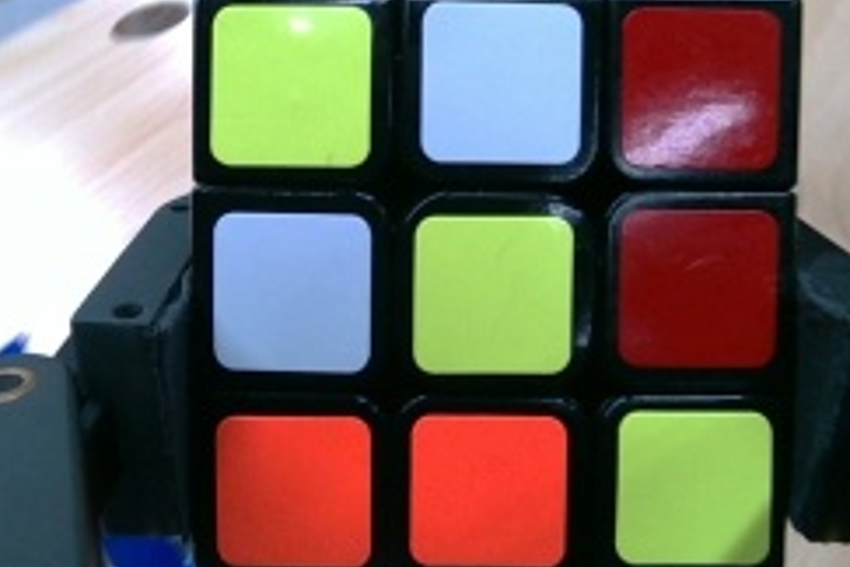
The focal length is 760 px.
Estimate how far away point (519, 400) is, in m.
0.08
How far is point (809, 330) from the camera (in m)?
0.07
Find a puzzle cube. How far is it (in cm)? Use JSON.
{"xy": [494, 281], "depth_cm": 7.7}
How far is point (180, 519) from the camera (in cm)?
7.6
